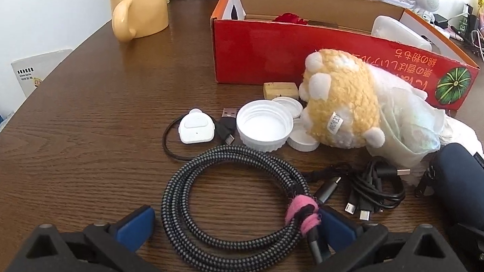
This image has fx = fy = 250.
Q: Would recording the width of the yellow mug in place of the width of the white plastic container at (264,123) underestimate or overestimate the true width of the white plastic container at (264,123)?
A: overestimate
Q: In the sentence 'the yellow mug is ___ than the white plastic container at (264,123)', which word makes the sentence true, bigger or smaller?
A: bigger
